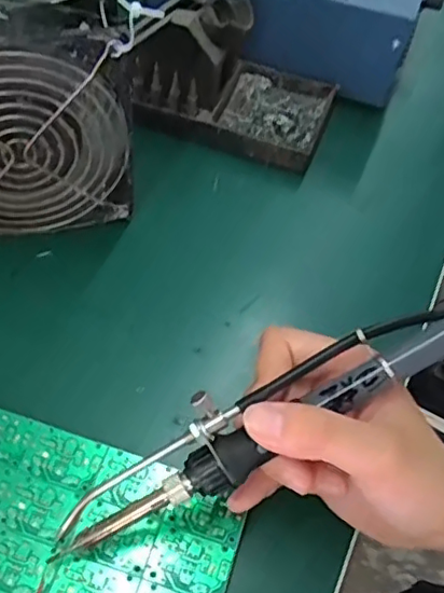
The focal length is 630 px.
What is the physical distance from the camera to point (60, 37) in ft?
0.959

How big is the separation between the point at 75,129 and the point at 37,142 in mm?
21

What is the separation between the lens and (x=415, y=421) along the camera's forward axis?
25.8 centimetres

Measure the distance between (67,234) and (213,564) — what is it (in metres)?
0.211

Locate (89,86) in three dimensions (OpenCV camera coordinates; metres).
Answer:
(-0.064, -0.100, 0.308)

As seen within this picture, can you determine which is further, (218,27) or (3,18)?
(218,27)

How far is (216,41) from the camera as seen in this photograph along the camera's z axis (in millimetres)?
406

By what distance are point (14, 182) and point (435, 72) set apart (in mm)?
300

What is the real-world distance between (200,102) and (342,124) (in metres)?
0.107

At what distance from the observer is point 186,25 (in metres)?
0.396

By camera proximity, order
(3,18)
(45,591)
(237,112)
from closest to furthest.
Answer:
1. (45,591)
2. (3,18)
3. (237,112)

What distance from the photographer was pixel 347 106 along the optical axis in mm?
466

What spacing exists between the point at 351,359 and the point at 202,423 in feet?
0.221

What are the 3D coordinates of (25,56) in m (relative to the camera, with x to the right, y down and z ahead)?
(-0.089, -0.107, 0.287)

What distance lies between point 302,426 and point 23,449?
0.437ft

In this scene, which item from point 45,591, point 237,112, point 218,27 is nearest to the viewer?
point 45,591

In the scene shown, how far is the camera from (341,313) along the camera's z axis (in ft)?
1.406

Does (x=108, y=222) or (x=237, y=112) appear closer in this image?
(x=108, y=222)

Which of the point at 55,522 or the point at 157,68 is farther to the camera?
the point at 157,68

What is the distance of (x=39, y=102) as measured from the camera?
307 millimetres

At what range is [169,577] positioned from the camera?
0.844 ft

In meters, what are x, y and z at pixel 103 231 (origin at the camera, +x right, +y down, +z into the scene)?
(-0.072, -0.039, 0.384)

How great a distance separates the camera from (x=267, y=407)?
24.0 cm
